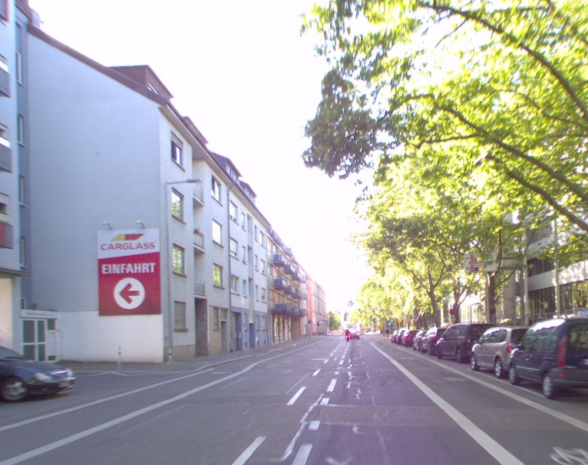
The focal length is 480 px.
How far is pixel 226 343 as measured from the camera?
34.6 metres

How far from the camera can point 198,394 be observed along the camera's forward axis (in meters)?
11.6

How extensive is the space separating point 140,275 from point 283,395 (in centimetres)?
1487

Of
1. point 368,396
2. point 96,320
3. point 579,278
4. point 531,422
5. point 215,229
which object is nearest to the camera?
point 531,422

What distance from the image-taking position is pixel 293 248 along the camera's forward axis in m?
72.5

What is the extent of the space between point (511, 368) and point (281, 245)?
50.4 metres

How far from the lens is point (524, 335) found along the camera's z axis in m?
11.4

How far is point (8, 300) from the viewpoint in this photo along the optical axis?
21175 mm

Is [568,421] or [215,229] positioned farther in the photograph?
[215,229]

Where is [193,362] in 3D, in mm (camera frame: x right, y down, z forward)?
(-4780, 6173, 22984)

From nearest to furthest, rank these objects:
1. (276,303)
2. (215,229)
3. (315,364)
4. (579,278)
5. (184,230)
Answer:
(315,364)
(184,230)
(215,229)
(579,278)
(276,303)

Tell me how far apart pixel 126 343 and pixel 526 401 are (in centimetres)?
1925

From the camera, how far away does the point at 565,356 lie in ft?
29.9

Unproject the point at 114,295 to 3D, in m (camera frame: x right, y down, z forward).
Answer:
(-8.37, 3.06, 23.66)

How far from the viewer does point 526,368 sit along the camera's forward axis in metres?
11.0

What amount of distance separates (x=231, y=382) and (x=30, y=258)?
15536mm

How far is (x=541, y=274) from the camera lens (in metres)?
50.9

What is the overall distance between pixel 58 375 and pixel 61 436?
19.3ft

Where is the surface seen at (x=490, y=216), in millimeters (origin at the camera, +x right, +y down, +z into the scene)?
(8972, -748, 21319)

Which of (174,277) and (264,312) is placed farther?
(264,312)

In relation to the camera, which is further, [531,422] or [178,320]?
[178,320]

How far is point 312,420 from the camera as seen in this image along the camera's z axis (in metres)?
7.33

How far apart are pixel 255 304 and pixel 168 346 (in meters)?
20.5
